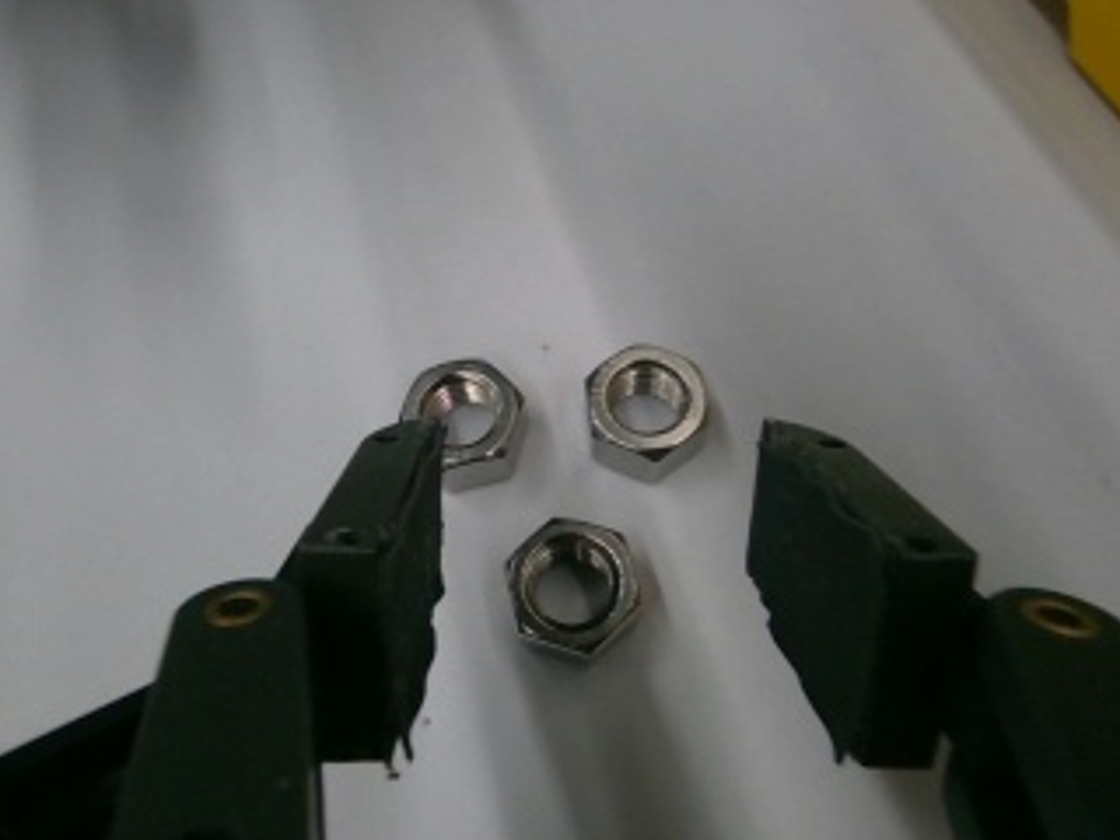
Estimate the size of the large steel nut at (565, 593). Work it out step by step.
Real span ≈ 2.2 cm
Opposite edges: (522, 637), (621, 538)
Apparent span = √((621 - 522)² + (637 - 538)²) = 140 px
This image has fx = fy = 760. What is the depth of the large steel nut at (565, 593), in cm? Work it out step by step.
Distance from the camera = focal length · real span / apparent span = 760 · 2.2 / 140 = 11.9 cm
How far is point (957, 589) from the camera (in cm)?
6.8
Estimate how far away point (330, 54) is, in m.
0.19
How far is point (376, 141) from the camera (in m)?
0.18
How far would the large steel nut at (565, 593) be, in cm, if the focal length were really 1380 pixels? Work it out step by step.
Distance from the camera = focal length · real span / apparent span = 1380 · 2.2 / 140 = 21.7 cm
